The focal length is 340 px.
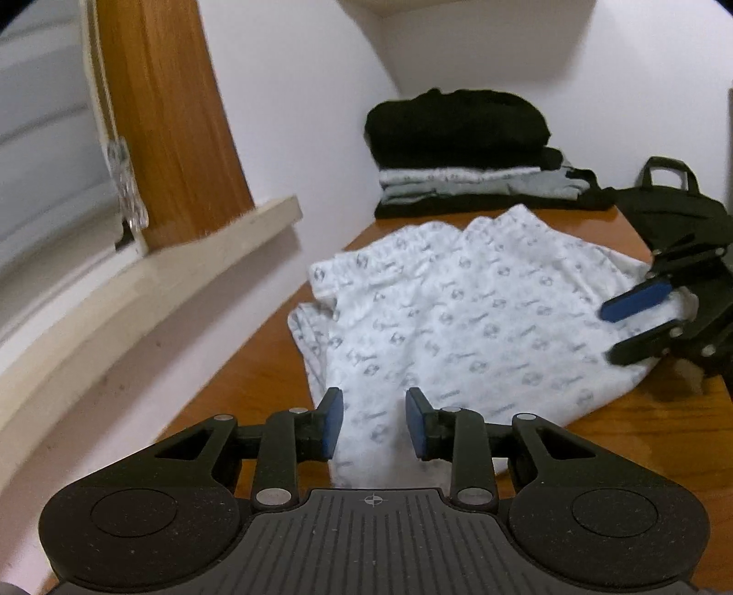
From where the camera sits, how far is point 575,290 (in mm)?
220

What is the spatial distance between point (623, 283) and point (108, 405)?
0.395m

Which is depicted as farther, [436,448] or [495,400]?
[495,400]

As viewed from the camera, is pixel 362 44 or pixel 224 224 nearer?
pixel 224 224

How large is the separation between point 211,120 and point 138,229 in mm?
121

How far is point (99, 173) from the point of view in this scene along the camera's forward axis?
22.1 centimetres

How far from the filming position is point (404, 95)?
67.3 cm

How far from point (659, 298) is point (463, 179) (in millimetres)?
353

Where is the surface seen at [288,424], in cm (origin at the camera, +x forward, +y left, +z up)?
(9.3, 2.4, -3.1)

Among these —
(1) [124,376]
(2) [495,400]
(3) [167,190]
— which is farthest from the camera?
(3) [167,190]

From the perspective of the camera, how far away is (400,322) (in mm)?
225

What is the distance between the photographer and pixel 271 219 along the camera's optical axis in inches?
12.77

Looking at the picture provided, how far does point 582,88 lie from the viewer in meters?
0.557

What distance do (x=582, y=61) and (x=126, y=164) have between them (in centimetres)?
86.8

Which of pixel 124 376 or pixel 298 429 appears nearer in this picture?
pixel 298 429

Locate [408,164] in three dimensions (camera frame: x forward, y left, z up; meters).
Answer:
(0.534, -0.057, 0.249)

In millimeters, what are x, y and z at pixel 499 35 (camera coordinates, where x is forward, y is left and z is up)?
(534, -274, 611)

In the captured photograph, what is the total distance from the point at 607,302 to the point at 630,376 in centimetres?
5.8

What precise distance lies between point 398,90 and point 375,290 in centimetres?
63.9

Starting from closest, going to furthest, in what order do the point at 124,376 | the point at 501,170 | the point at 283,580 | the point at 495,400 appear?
the point at 283,580 → the point at 495,400 → the point at 124,376 → the point at 501,170

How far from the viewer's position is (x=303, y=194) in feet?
1.328

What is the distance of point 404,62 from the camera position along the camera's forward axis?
0.624m

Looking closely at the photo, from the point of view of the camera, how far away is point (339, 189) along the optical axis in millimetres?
474
